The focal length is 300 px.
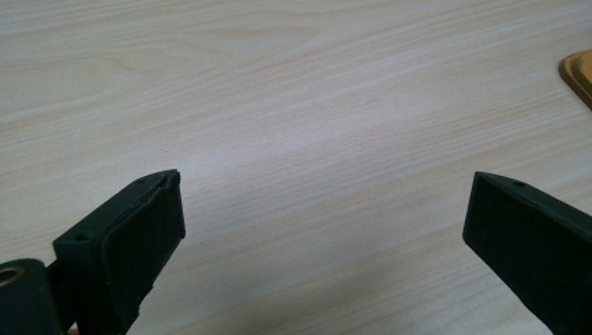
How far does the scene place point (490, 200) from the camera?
78 millimetres

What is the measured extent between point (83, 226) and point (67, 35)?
0.177 meters

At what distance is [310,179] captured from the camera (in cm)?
14.2

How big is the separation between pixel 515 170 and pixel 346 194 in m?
0.085

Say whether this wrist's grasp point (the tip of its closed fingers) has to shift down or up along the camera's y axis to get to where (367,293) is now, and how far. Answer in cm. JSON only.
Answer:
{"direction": "down", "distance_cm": 4.3}

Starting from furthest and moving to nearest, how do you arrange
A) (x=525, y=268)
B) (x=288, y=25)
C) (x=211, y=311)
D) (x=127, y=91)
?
(x=288, y=25) → (x=127, y=91) → (x=211, y=311) → (x=525, y=268)

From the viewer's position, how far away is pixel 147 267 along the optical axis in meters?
0.071

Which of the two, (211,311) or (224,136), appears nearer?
(211,311)

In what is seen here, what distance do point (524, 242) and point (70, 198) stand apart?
0.553 ft

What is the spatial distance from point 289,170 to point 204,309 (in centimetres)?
6.8

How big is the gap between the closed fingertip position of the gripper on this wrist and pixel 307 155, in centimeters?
3.7

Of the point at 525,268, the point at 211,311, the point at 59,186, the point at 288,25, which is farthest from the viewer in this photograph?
the point at 288,25

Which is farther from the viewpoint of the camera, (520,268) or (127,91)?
(127,91)

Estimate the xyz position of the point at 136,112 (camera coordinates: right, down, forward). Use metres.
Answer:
(-0.083, -0.029, 0.156)

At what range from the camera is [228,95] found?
16.2 centimetres

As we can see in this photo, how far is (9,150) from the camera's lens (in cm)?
14.6

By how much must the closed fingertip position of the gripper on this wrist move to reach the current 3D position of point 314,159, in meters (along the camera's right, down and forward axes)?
(-0.001, -0.011, 0.033)

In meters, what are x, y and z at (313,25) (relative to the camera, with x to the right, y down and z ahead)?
(0.011, -0.088, 0.187)

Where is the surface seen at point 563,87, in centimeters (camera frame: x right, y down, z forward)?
(15.1, -4.6, 17.0)

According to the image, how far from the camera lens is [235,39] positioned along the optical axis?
0.590ft

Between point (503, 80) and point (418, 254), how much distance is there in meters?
0.118

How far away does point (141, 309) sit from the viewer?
0.118 metres

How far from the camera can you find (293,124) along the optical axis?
155 millimetres

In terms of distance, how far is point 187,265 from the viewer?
0.409 ft

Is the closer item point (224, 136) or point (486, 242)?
point (486, 242)

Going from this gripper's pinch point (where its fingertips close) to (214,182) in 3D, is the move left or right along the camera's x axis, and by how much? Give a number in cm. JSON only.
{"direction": "left", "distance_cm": 4.8}

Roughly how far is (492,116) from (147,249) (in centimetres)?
17.2
